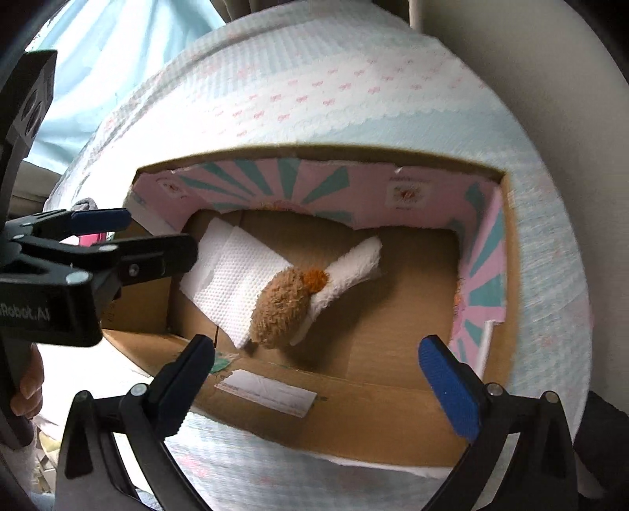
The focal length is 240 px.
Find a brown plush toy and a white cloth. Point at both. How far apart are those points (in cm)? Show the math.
Brown plush toy: pixel (282, 304), depth ~ 17.9 cm
White cloth: pixel (234, 267), depth ~ 23.8 cm
Offset across the image ~ 6.4 cm
Depth offset = 23.8 - 17.9 = 5.9 cm
Total distance = sqrt(offset across the image**2 + depth offset**2) = sqrt(6.4**2 + 5.9**2) = 8.7 cm
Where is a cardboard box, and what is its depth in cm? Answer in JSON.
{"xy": [374, 410], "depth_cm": 13.6}
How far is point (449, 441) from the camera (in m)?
0.09
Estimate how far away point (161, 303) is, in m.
0.24
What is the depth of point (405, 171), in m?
0.13
